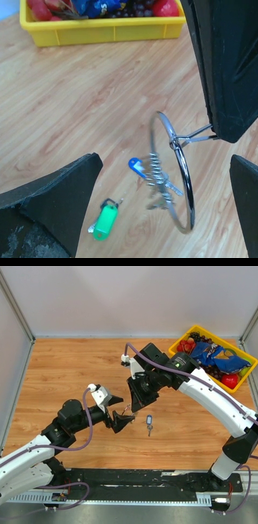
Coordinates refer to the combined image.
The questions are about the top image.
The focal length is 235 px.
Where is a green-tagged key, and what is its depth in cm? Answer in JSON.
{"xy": [104, 222], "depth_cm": 32.2}
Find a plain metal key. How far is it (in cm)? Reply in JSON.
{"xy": [163, 186], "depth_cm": 36.0}
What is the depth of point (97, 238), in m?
0.312
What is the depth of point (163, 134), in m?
0.430
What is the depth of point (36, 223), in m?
0.080
